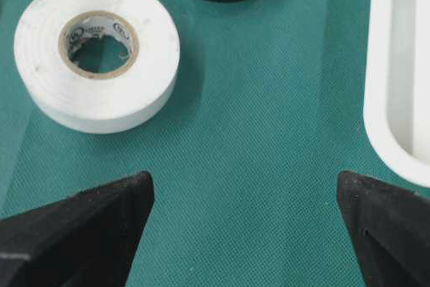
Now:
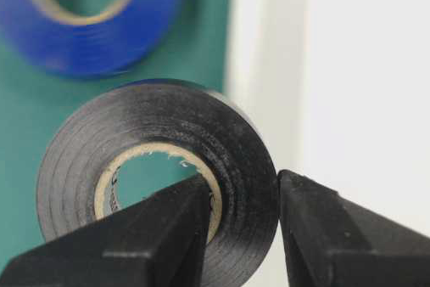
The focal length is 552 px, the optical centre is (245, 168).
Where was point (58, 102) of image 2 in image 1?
out of view
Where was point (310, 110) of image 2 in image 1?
out of view
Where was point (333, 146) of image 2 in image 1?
out of view
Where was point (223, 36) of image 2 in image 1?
out of view
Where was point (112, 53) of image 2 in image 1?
out of view
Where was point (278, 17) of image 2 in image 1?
out of view
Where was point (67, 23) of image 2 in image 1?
out of view
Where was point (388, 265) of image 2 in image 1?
on the gripper
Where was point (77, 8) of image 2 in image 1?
out of view
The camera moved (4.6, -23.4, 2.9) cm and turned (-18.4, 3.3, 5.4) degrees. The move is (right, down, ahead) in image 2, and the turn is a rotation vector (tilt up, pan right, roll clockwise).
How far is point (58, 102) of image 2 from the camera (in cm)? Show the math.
Same point in image 1: out of view, so can't triangulate
Estimated depth ≈ 23.3 cm
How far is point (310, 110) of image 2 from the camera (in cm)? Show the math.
Same point in image 1: out of view, so can't triangulate
Estimated depth ≈ 25.4 cm
